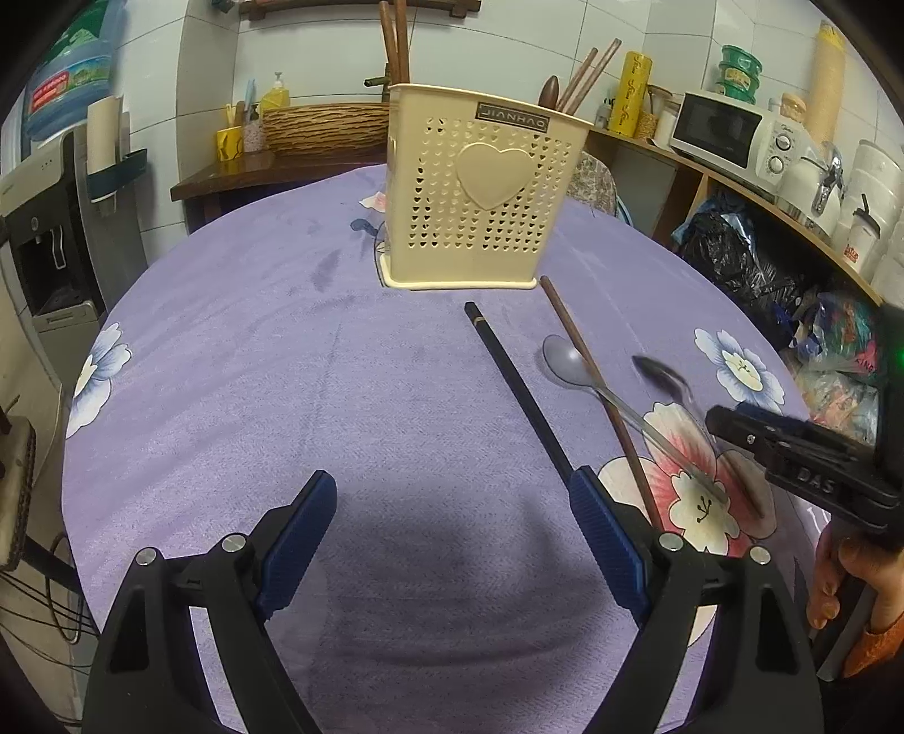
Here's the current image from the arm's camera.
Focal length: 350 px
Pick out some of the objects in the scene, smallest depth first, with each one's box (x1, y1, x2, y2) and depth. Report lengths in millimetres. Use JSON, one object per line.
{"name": "brown wooden chopstick", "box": [540, 276, 664, 531], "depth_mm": 185}
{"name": "black chopstick", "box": [464, 302, 573, 487], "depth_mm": 208}
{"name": "cream plastic basket", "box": [379, 84, 592, 290], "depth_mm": 209}
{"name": "metal spoon", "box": [542, 335, 728, 504], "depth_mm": 227}
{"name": "metal spoon", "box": [632, 355, 764, 519], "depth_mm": 240}
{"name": "brown wicker basket", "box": [263, 103, 389, 154], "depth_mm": 586}

